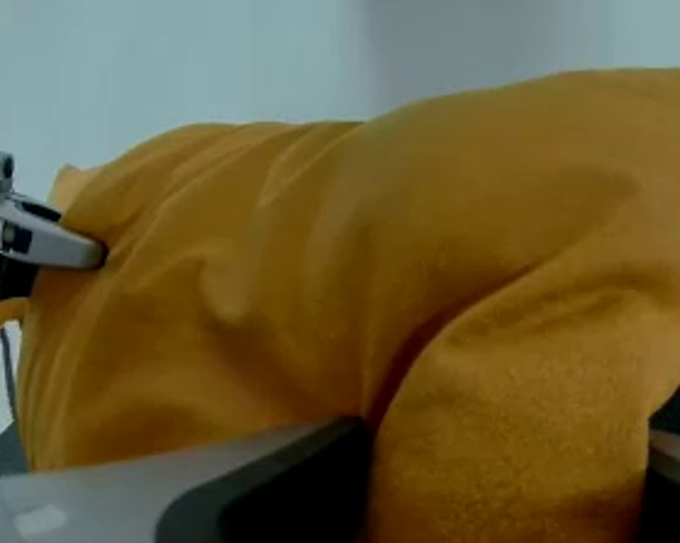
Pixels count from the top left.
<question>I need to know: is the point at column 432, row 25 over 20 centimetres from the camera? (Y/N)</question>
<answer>Y</answer>
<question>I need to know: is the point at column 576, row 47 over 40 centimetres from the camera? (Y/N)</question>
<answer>N</answer>
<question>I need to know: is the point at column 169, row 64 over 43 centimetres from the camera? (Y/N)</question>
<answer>Y</answer>
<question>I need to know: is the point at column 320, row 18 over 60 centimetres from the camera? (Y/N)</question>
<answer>N</answer>
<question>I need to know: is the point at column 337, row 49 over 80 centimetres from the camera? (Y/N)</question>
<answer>N</answer>
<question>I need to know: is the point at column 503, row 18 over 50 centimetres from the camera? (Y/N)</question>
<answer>N</answer>
